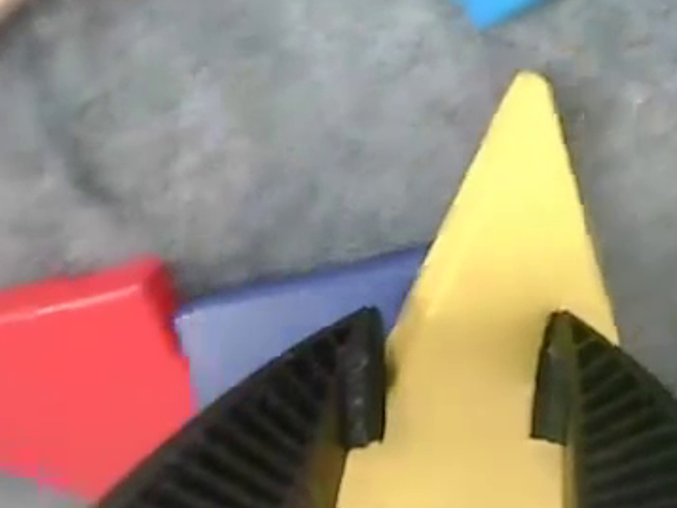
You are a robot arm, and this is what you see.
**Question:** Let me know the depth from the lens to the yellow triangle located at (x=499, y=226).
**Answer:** From the lens, the yellow triangle located at (x=499, y=226) is about 12.1cm away.

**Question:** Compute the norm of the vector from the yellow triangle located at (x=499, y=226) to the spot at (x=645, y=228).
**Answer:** The distance of the yellow triangle located at (x=499, y=226) from the spot at (x=645, y=228) is about 2.6cm.

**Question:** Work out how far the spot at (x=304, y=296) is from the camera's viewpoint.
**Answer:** The picture puts the spot at (x=304, y=296) at a depth of 13.7cm.

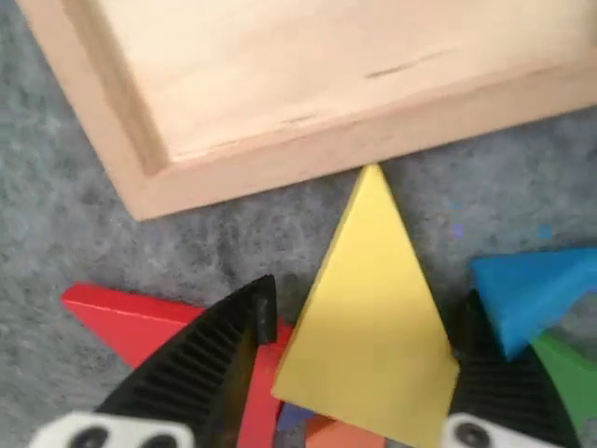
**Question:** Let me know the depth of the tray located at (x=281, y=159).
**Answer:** From the lens, the tray located at (x=281, y=159) is about 10.0cm away.

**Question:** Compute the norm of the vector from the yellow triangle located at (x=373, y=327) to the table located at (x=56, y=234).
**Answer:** The distance of the yellow triangle located at (x=373, y=327) from the table located at (x=56, y=234) is about 9.8cm.

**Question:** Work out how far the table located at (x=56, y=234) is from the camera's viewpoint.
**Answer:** The picture puts the table located at (x=56, y=234) at a depth of 12.8cm.

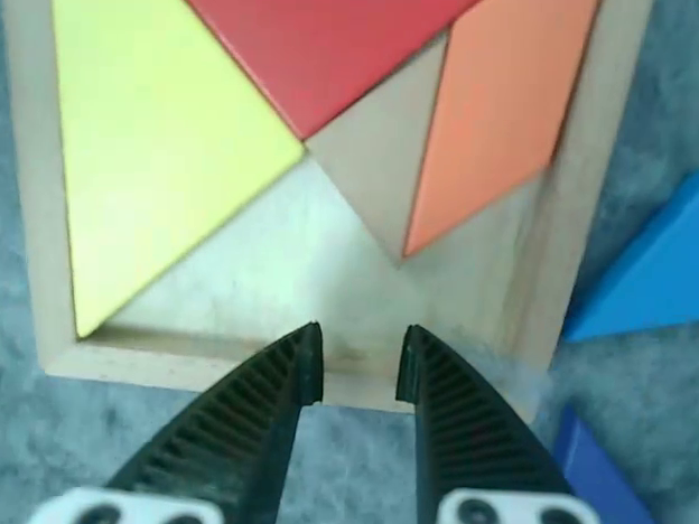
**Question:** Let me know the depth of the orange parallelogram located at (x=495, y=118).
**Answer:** From the lens, the orange parallelogram located at (x=495, y=118) is about 11.1cm away.

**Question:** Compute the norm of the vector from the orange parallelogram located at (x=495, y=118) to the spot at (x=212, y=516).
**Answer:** The distance of the orange parallelogram located at (x=495, y=118) from the spot at (x=212, y=516) is about 9.3cm.

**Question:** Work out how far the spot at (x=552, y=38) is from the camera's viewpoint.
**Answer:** The picture puts the spot at (x=552, y=38) at a depth of 10.5cm.

